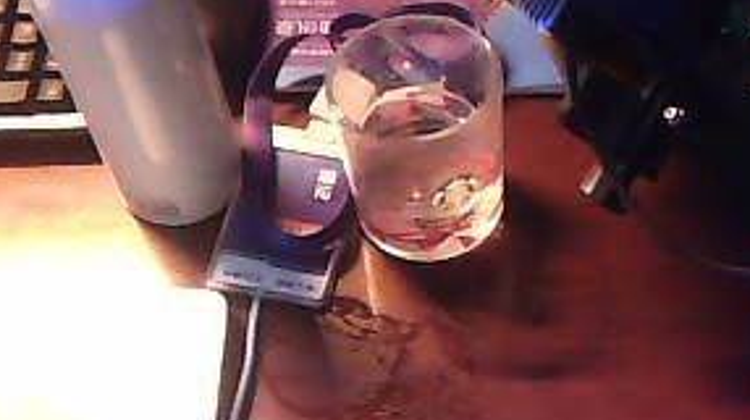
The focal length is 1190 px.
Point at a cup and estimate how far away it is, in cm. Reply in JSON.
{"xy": [418, 77], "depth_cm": 53.1}
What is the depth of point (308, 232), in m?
0.585
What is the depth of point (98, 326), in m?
0.566
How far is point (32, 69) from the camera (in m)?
0.627
